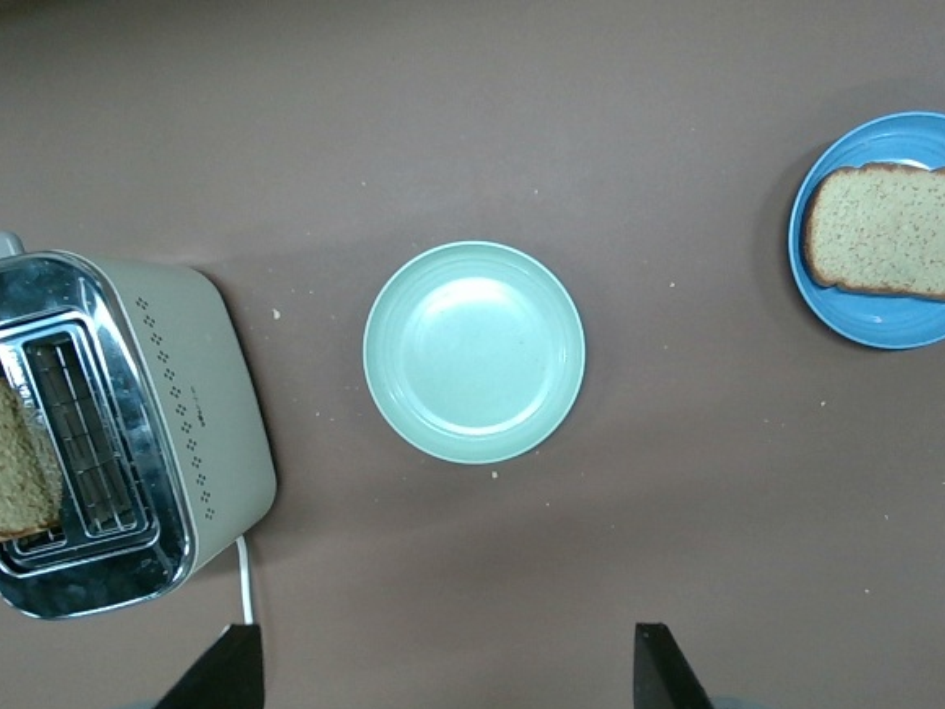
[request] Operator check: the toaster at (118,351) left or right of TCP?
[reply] left
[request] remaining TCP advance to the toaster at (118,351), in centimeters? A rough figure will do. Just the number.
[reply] 26
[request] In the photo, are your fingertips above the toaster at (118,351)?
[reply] no
